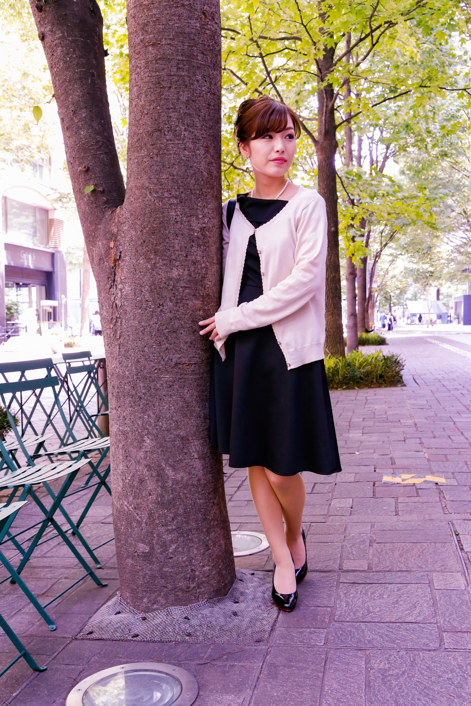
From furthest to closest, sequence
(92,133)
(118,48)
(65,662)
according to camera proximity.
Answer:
(118,48)
(92,133)
(65,662)

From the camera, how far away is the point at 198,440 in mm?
2846

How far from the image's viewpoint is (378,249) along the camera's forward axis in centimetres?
2645

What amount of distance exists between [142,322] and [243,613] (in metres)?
1.35

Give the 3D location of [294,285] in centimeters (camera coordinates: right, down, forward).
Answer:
(24, -27, 260)

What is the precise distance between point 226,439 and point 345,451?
3.55 metres

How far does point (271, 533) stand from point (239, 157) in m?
8.79

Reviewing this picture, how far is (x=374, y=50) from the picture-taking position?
1213cm

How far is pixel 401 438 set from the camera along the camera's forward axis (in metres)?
6.53

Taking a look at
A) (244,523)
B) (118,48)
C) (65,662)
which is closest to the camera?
(65,662)

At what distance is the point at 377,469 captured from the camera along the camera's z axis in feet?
17.5

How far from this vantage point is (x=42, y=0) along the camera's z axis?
303 centimetres

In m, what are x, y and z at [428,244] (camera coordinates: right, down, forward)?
(8.24, -4.67, 27.36)

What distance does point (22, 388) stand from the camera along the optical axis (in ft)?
13.2

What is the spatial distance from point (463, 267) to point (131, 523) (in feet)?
119

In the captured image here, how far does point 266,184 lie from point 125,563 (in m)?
1.82

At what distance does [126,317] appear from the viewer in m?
2.82

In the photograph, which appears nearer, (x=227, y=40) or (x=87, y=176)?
(x=87, y=176)

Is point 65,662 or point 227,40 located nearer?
point 65,662

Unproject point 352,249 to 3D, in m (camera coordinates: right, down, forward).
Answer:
(2.44, -2.16, 13.38)

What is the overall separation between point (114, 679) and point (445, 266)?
115 feet

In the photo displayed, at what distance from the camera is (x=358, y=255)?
1362cm

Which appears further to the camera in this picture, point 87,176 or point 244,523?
point 244,523
